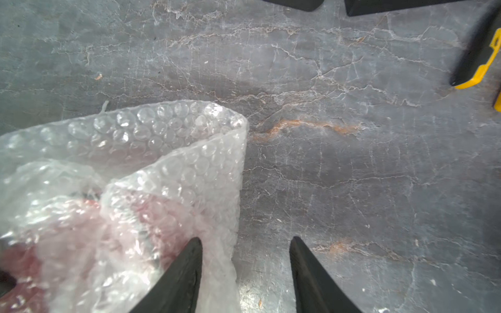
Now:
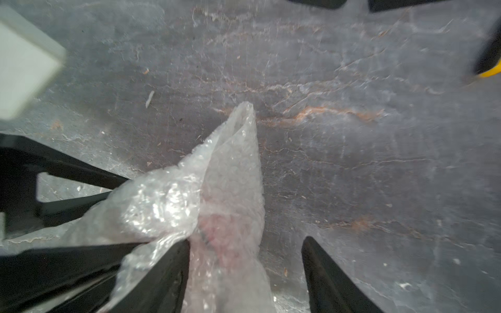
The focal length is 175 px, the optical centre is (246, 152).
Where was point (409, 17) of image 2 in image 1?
[387, 23]
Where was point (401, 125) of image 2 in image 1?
[379, 139]
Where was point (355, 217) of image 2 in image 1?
[333, 241]
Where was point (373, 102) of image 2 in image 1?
[350, 115]
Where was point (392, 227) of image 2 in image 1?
[371, 249]
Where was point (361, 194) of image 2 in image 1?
[339, 215]
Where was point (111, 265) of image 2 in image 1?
moved
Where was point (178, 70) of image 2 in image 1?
[136, 76]
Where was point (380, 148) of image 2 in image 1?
[358, 164]
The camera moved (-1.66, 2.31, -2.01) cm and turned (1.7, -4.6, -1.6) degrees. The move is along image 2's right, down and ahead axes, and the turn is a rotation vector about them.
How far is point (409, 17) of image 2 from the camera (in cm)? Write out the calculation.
In image 1: (387, 23)
Lens distortion: small, but non-square pixels can throw off triangulation
Depth by eye ≈ 19.5 cm
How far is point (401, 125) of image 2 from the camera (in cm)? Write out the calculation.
In image 1: (379, 139)
Lens distortion: small
With the camera's turn undone = (379, 139) rotated by (-1.7, 4.6, 1.6) degrees = (403, 148)
Parallax in y = 148 - 125 = 23 px
Pixels from centre = 148 - 152 = -4 px
Depth = (focal length · move down - pixels from centre · move ahead) / parallax = (175 · 2.31 - (-4) · (-2.01)) / 23 = (404.25 - 8.04) / 23 = 396.21 / 23 = 17.2 cm
